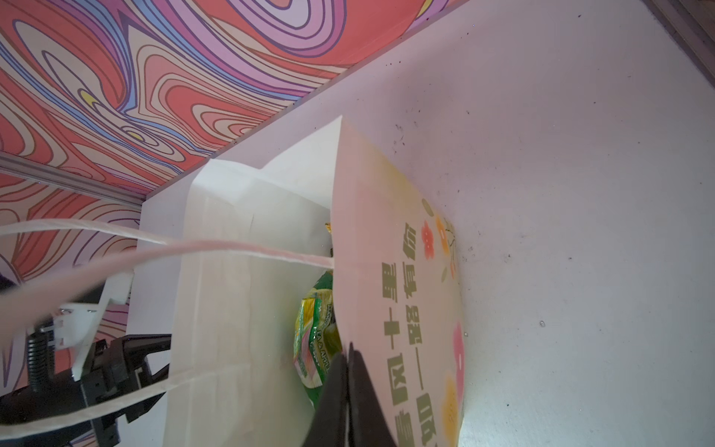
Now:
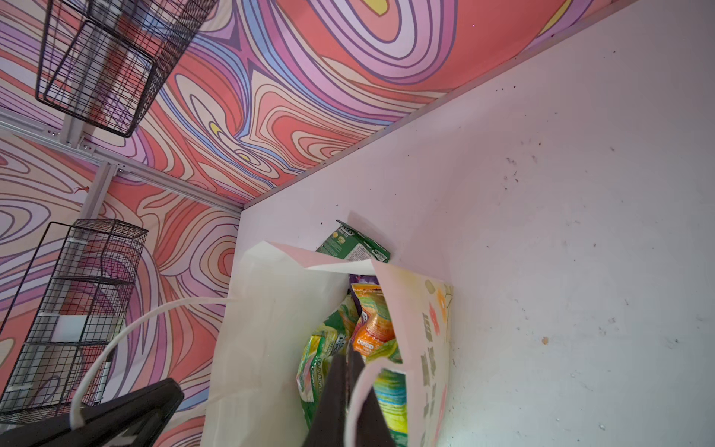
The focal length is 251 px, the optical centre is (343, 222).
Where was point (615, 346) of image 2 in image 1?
[473, 268]
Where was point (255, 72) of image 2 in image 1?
[131, 28]
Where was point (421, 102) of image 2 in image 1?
[325, 77]
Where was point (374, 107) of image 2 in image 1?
[280, 80]
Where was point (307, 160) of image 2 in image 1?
[215, 139]
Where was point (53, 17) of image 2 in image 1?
out of view
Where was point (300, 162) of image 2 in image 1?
[208, 142]
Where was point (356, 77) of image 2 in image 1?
[254, 45]
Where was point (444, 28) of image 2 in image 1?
[336, 0]
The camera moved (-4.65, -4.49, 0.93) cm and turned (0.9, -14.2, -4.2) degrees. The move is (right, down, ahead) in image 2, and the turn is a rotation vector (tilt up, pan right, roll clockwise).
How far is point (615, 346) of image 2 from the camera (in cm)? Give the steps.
Same point in image 1: (473, 268)
Lens distortion: small, but non-square pixels can throw off triangulation
Depth by eye ≈ 25.4 cm
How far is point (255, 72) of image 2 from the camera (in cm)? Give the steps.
Same point in image 1: (131, 28)
Lens distortion: small, but non-square pixels can throw off triangulation
Depth by eye ≈ 48.1 cm
